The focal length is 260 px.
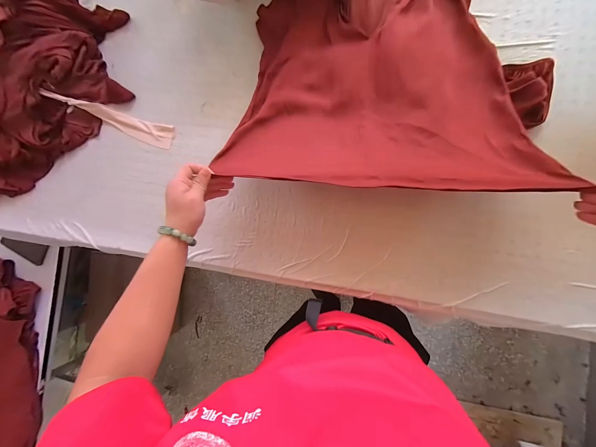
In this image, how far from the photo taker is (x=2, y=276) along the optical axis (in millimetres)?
813

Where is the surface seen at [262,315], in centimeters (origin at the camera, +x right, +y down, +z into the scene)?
(-20.9, 53.8, 149.8)

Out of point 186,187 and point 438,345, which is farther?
point 438,345

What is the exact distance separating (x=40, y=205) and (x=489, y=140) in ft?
3.455

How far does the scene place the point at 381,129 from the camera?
1.570ft

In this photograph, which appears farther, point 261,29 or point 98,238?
point 98,238

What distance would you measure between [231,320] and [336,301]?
0.640 m

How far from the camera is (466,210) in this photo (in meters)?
0.504

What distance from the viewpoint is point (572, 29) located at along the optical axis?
1.585 feet

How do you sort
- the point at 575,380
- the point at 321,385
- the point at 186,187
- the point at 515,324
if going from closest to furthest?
the point at 321,385 < the point at 186,187 < the point at 515,324 < the point at 575,380

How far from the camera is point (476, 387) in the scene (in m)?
1.304

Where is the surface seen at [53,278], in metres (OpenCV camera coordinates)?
(-0.785, 0.177, 0.823)

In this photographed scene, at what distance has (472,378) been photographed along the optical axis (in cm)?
130.4

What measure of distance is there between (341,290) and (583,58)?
0.640 m

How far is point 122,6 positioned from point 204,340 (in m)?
1.569

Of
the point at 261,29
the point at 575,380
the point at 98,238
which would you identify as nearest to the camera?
the point at 261,29

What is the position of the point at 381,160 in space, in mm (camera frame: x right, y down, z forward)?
(146, -111, 448)

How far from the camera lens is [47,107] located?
24.48 inches

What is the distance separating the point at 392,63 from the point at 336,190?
0.274m

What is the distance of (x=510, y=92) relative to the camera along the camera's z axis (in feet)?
1.514

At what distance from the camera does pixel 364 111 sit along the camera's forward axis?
502mm

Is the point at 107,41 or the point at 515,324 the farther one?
the point at 107,41

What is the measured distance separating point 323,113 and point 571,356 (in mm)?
1758
